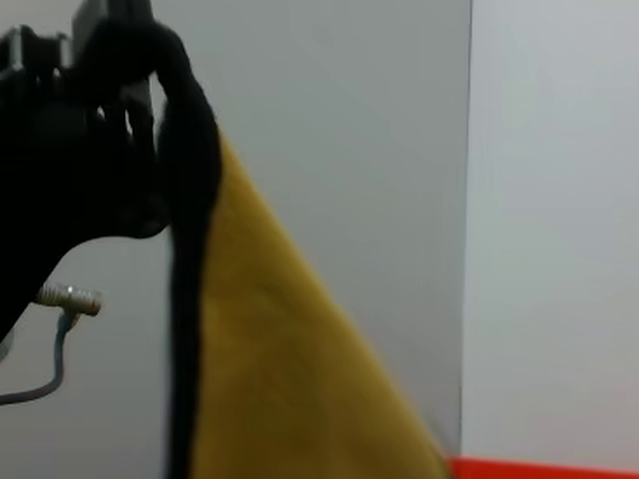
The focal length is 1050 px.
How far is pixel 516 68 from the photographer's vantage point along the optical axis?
89.6 centimetres

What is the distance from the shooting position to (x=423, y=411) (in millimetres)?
887

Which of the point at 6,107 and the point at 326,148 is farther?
the point at 326,148

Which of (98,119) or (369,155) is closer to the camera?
(98,119)

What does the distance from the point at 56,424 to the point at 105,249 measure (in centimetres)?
12.9

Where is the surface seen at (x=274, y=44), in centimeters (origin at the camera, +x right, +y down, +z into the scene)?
(-3.6, -15.5, 84.4)

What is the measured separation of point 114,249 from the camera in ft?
2.520

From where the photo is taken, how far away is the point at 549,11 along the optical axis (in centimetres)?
87.2

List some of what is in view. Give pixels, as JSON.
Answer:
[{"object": "towel", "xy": [279, 467]}]

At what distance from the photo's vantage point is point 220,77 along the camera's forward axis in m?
0.820

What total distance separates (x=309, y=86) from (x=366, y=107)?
5.5 centimetres

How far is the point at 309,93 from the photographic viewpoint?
2.811ft

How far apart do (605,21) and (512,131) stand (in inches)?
4.56

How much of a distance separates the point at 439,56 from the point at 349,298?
0.230 m

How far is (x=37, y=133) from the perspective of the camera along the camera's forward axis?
315mm

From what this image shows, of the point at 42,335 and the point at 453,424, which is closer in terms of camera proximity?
the point at 42,335

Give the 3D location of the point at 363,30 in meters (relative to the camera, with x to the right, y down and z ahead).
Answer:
(0.036, -0.173, 0.886)

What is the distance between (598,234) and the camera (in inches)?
31.56
